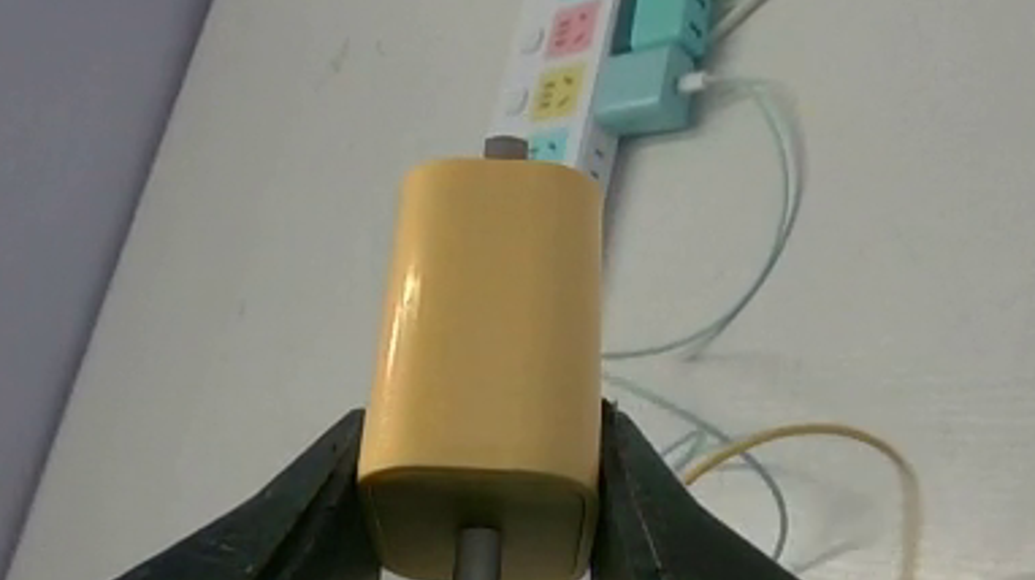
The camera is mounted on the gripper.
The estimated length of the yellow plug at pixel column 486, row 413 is 4cm.
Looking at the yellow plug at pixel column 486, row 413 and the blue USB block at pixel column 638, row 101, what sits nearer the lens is the yellow plug.
